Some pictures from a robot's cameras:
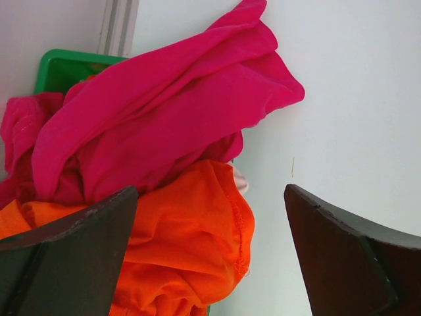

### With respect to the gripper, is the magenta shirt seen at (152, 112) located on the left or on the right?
left

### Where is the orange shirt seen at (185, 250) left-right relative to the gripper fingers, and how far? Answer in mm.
left by 21 millimeters

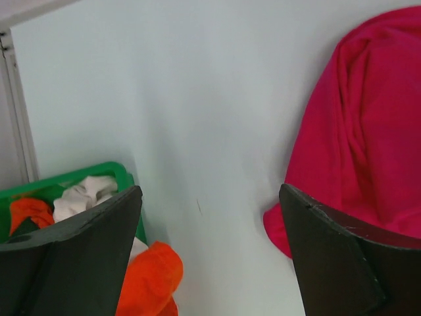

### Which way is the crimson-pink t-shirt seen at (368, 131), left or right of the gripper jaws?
right

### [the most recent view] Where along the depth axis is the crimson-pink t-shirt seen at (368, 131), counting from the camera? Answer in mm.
302 millimeters

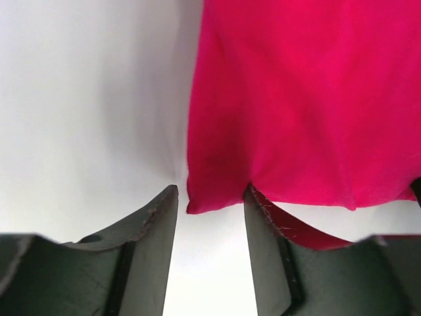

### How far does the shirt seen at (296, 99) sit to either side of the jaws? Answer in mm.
right by 47 millimeters

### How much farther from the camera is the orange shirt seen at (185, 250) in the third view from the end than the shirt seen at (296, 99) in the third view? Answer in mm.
73 millimeters

